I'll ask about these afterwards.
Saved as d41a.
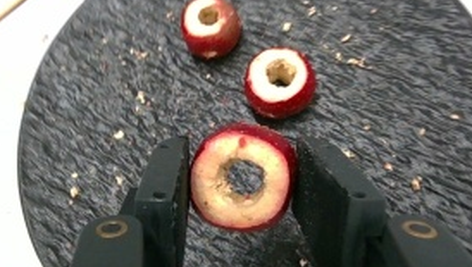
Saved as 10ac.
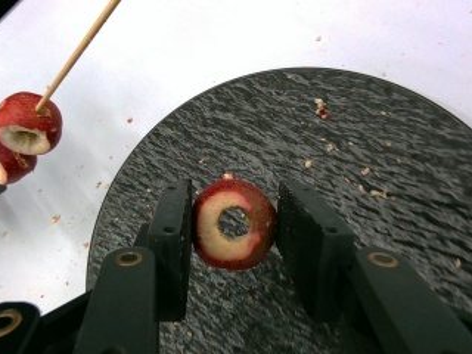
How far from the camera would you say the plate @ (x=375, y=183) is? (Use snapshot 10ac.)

It's 6.4 inches away.

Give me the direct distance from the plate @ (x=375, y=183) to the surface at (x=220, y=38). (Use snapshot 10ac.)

Roughly 6.1 inches in a straight line.

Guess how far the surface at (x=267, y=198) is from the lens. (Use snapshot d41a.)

Estimated at 3.7 inches.

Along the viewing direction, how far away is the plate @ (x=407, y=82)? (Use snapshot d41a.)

Somewhere near 6.4 inches.

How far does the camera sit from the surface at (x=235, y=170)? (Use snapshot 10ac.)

7.4 inches.

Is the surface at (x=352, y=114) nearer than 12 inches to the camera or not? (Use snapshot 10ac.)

yes

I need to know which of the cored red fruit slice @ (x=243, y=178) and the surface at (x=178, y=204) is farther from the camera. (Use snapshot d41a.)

It's the cored red fruit slice @ (x=243, y=178).

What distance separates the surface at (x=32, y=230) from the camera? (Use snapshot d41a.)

It's 6.2 inches away.

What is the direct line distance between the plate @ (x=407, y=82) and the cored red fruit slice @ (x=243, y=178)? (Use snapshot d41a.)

Somewhere around 3.2 inches.

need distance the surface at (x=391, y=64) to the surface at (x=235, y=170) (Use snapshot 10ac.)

Roughly 4.4 inches.

